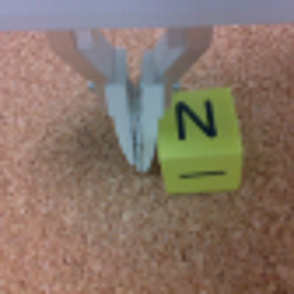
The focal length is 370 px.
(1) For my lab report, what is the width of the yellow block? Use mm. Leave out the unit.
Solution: 33
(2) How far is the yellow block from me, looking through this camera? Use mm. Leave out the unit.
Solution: 151
